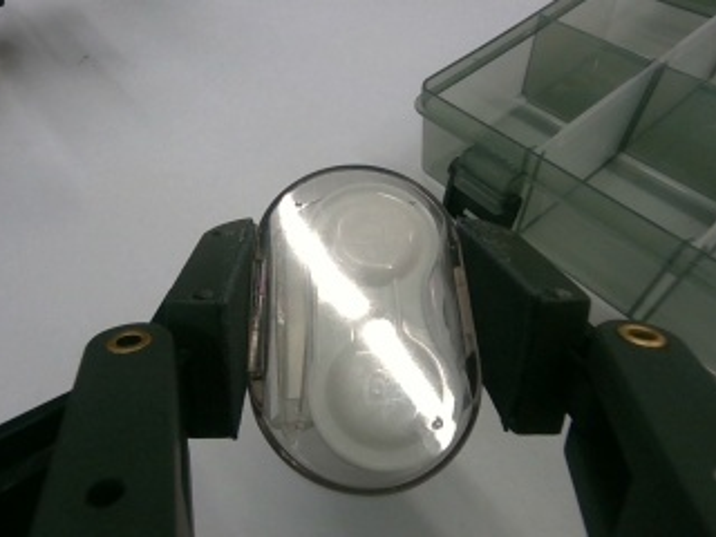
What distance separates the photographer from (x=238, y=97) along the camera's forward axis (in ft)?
0.80

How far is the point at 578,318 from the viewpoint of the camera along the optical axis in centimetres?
7.5

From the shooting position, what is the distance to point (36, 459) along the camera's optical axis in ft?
0.20

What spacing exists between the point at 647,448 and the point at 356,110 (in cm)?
20.1

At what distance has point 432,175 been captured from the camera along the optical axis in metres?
0.20

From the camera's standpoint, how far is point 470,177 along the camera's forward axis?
164mm

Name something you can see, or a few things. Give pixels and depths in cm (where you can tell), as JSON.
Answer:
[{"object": "box", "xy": [656, 146], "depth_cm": 18.8}, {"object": "clear oval case", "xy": [363, 325]}]

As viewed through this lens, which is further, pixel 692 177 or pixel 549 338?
pixel 692 177

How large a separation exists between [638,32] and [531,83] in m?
0.07

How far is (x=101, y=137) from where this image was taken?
0.23 meters

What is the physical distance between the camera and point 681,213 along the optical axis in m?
0.18

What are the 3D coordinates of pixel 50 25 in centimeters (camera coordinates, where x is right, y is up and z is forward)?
(-20.2, 16.0, 30.3)

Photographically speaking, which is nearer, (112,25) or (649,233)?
(649,233)

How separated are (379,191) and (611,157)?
0.15m

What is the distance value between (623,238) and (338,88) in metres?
0.15

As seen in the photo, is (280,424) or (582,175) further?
(582,175)

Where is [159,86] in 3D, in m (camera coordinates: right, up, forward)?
(-0.108, 0.099, 0.256)

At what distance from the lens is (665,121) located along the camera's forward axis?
180 mm
